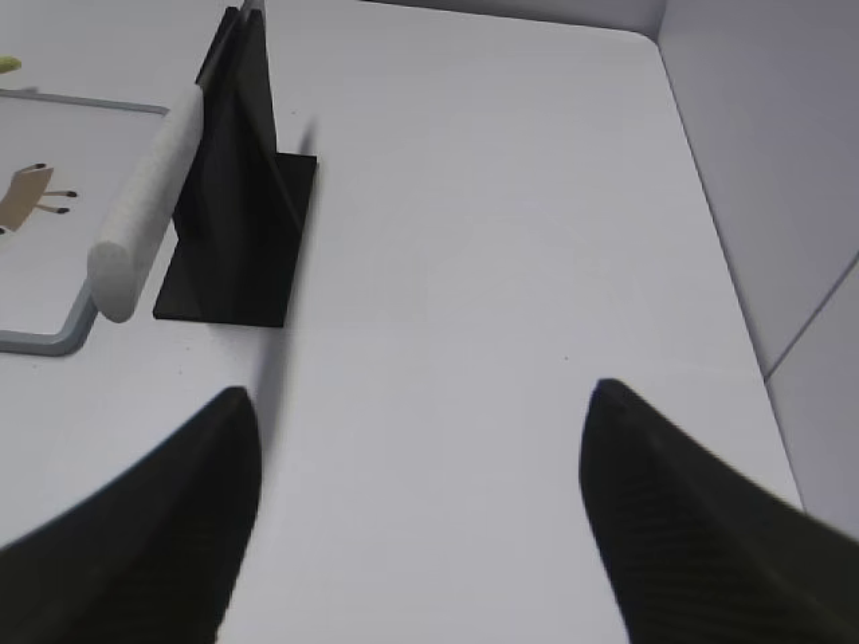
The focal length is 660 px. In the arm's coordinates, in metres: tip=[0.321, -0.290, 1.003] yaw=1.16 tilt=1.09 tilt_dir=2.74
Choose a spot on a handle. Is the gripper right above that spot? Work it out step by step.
Handle: pixel (149, 201)
Spot straight below the gripper: below the image
Gap right in the image ≈ -0.109 m
Gap up in the image ≈ 0.141 m
Image right, in the arm's axes = (cos(yaw), sin(yaw)) = (cos(1.16), sin(1.16)) = (0.399, 0.917)
Image up, in the arm's axes = (-sin(yaw), cos(yaw)) = (-0.917, 0.399)
Move = gap right · image right + gap up · image up = -0.109 · (0.399, 0.917) + 0.141 · (-0.917, 0.399) = (-0.173, -0.044) m
Target = tip + move = (0.321, -0.290) + (-0.173, -0.044) = (0.148, -0.334) m
Length of the move = √((-0.173)² + (-0.044)²) = 0.179 m
Lined up (within 0.02 m)? 0.179 ≥ 0.02, so no
